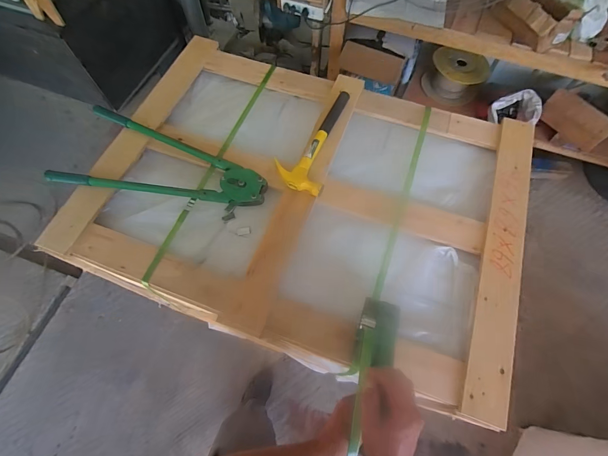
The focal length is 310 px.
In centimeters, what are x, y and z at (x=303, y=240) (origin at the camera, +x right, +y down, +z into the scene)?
(-0.2, 2.9, 72.8)

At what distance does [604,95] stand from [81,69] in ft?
9.45

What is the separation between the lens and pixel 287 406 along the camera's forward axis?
1309mm

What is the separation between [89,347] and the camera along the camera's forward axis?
4.855ft

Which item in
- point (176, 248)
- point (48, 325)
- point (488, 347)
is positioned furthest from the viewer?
point (48, 325)

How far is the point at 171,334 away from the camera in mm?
1466

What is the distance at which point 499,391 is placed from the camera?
1.893 feet

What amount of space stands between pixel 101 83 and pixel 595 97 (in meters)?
2.82

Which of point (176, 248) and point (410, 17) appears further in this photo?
point (410, 17)

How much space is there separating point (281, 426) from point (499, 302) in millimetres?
1053

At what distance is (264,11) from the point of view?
1.65 meters

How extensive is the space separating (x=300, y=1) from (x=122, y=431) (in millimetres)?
2054

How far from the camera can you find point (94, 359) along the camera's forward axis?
1.48 metres

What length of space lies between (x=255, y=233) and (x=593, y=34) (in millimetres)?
1584

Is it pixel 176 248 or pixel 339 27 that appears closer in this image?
pixel 176 248

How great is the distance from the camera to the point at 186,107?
2.970ft

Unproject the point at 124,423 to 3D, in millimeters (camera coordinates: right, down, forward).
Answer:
(-784, 852, 1357)

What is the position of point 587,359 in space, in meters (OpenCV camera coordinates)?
(1.410, 0.656, 1.551)

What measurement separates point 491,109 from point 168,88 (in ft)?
4.69

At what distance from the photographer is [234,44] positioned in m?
2.29

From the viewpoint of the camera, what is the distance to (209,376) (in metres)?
1.35

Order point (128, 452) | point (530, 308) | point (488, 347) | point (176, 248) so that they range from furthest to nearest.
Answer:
1. point (530, 308)
2. point (128, 452)
3. point (176, 248)
4. point (488, 347)

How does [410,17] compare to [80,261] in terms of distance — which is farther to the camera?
[410,17]
